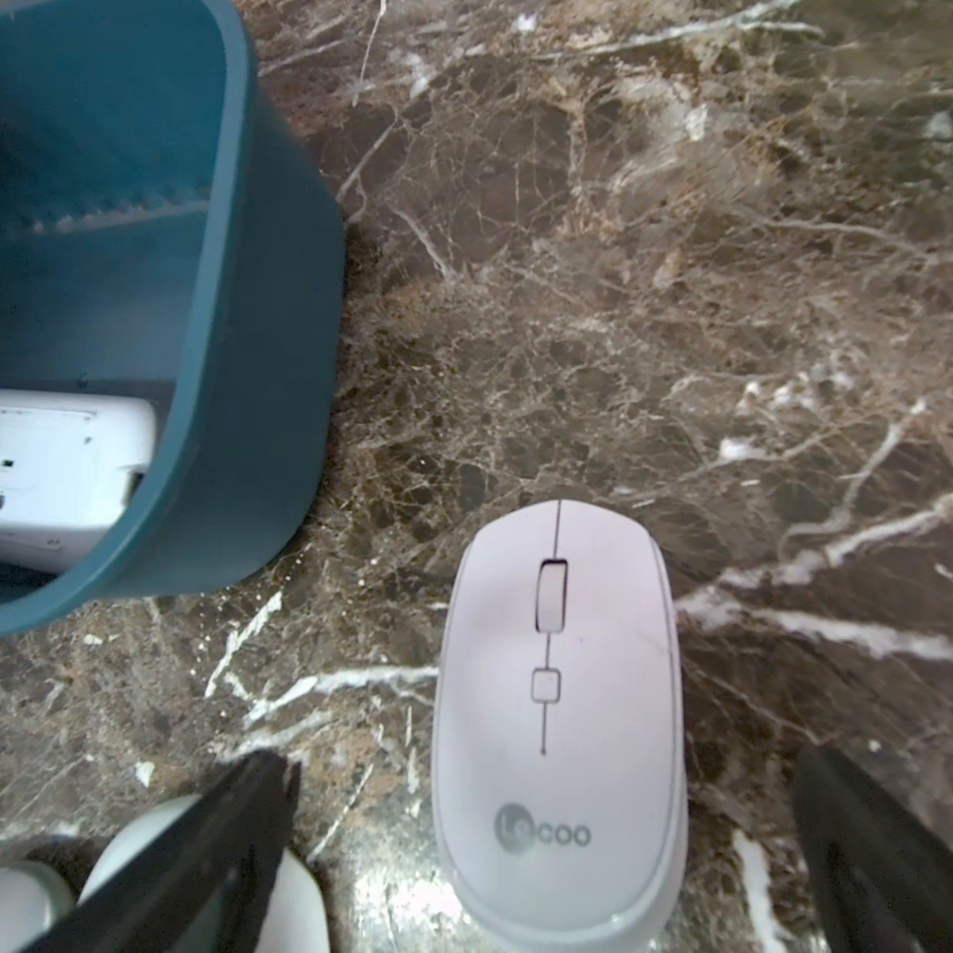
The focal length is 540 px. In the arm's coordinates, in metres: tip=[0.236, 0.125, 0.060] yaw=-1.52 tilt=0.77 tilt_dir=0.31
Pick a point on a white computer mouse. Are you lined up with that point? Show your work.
White computer mouse: pixel (559, 696)
Where the gripper would land if lowered vertically: (561, 759)
Error right in the image: about 0.000 m
Error up in the image: about 0.011 m
Image right, in the arm's axes = (cos(yaw), sin(yaw)) = (cos(-1.52), sin(-1.52)) = (0.051, -0.999)
Image up, in the arm's axes = (-sin(yaw), cos(yaw)) = (0.999, 0.051)
Move = error right * image right + error up * image up = 0.000 * (0.051, -0.999) + 0.011 * (0.999, 0.051) = (0.011, 0.001) m
Target = tip + move = (0.236, 0.125) + (0.011, 0.001) = (0.247, 0.126) m
Distance to move = sqrt(0.011^2 + 0.001^2) = 0.011 m
Lined up (within 0.02 m)? 0.011 < 0.02, so yes
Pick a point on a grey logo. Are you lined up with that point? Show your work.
Grey logo: pixel (517, 828)
Where the gripper would land if lowered vertically: (561, 759)
Error right in the image: about -0.010 m
Error up in the image: about -0.014 m
Image right, in the arm's axes = (cos(yaw), sin(yaw)) = (cos(-1.52), sin(-1.52)) = (0.051, -0.999)
Image up, in the arm's axes = (-sin(yaw), cos(yaw)) = (0.999, 0.051)
Move = error right * image right + error up * image up = -0.010 * (0.051, -0.999) + (-0.014) * (0.999, 0.051) = (-0.014, 0.009) m
Target = tip + move = (0.236, 0.125) + (-0.014, 0.009) = (0.222, 0.134) m
Distance to move = sqrt((-0.014)^2 + 0.009^2) = 0.017 m
Lined up (within 0.02 m)? 0.017 < 0.02, so yes
